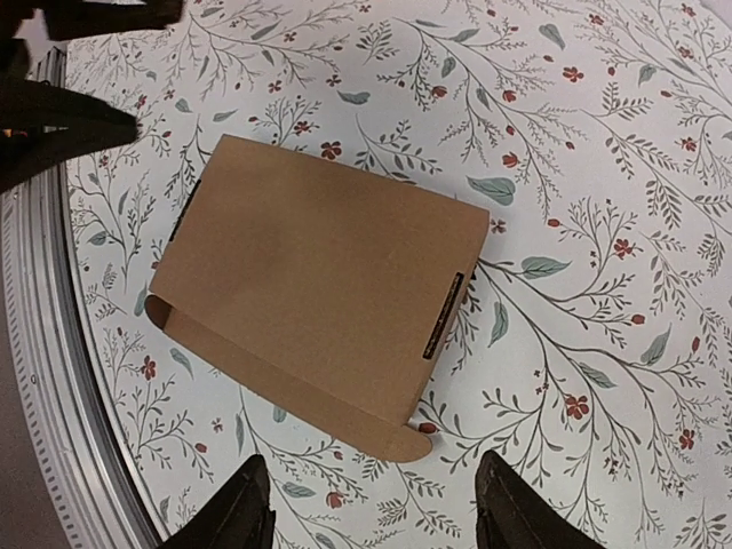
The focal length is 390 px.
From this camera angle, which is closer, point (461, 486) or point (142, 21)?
point (142, 21)

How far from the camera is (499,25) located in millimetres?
273

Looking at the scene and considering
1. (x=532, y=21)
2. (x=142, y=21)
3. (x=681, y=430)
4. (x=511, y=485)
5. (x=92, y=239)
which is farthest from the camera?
(x=92, y=239)

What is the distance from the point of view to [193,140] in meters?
0.317

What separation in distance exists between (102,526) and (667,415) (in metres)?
0.480

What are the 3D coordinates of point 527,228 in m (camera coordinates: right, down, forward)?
(0.103, -0.028, 0.236)

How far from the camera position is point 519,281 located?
230mm

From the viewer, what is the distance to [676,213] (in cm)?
21.2

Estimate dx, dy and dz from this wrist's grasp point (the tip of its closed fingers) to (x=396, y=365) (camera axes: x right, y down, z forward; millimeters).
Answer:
(14, -3, 111)

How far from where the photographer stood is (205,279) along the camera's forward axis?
242 millimetres

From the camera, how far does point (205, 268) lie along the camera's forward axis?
244 mm

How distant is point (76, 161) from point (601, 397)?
560 mm

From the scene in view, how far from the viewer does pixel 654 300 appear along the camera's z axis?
8.10 inches

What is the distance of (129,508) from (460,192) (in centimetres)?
38.3

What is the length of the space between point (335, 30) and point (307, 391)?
0.305 metres

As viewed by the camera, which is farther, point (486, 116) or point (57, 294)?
point (57, 294)

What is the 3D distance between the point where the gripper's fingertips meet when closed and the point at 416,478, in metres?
0.150

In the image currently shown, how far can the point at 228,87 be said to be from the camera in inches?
12.69

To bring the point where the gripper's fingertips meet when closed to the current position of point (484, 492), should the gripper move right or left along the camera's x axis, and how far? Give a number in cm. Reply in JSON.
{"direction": "right", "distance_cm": 2.8}

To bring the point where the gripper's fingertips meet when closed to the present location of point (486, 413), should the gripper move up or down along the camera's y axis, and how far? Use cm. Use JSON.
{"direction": "down", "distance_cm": 3.3}

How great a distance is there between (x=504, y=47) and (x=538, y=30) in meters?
0.039

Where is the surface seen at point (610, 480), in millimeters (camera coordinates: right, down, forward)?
(153, 132, 189)

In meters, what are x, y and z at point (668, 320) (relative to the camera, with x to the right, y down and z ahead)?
(0.195, 0.032, 0.201)

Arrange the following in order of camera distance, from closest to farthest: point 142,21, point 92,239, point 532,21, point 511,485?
point 511,485, point 142,21, point 532,21, point 92,239

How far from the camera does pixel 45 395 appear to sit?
0.302 meters

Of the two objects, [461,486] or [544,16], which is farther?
[544,16]

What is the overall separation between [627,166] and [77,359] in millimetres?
505
